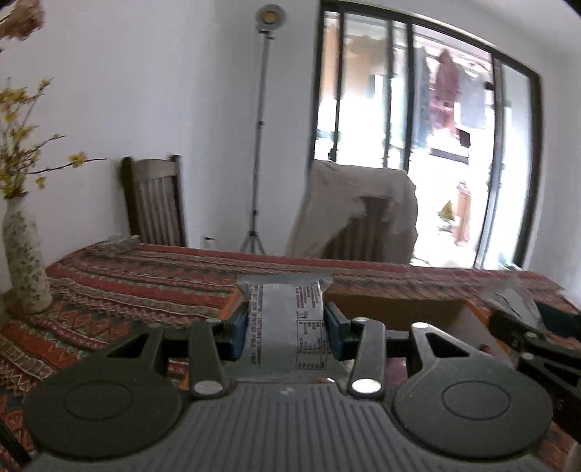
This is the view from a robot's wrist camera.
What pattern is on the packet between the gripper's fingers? Checkered
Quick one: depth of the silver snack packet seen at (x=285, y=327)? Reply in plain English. It's roughly 0.13 m from the lens.
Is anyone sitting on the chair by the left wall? No, it's empty
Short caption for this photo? Gripper holding a packet over a box
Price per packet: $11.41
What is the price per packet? $11.41
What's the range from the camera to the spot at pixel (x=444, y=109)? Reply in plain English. It's roughly 2.37 m from the lens.
